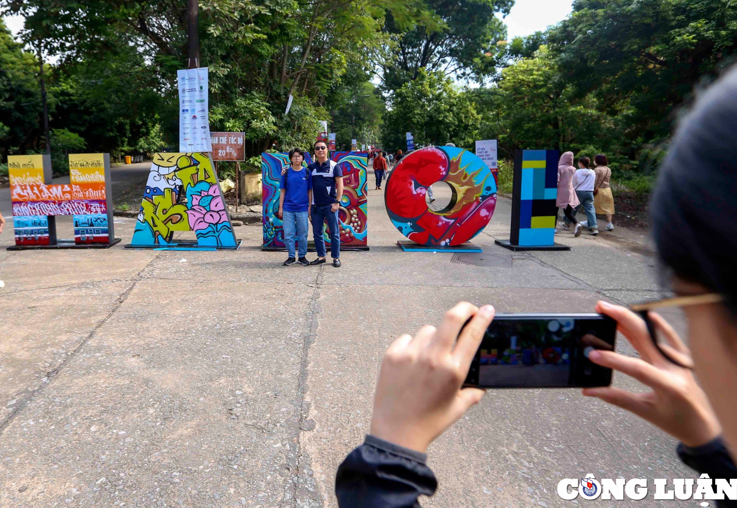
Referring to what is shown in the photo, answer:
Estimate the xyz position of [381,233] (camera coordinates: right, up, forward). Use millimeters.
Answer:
(296, 445, 12170)

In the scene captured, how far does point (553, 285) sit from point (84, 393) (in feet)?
18.6

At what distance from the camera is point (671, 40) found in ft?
40.4

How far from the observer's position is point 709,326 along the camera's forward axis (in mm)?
622

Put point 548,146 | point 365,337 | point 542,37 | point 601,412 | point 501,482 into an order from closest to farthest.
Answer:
point 501,482 < point 601,412 < point 365,337 < point 548,146 < point 542,37

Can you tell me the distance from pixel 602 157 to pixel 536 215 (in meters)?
2.78

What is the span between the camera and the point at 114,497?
282 centimetres

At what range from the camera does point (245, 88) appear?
1805cm

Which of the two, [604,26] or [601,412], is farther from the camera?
[604,26]

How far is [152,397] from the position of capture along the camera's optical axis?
3.92 meters

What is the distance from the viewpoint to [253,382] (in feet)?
13.7

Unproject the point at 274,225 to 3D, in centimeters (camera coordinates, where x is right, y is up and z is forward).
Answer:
(-167, 51, 979)

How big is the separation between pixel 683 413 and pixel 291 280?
6679mm

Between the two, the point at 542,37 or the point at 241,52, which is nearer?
the point at 241,52

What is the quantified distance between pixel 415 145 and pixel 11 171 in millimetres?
24773

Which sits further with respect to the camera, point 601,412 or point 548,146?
point 548,146

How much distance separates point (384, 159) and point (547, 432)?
22.7 metres

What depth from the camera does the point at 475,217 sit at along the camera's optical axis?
10023 mm

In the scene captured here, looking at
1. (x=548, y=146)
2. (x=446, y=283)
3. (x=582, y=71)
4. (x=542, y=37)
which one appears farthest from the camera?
(x=542, y=37)

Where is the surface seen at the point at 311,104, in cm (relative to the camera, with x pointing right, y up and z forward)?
(-226, 592, 2185)

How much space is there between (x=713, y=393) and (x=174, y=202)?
33.3 feet

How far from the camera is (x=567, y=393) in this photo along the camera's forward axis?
13.7 ft

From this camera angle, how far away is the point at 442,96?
104 feet
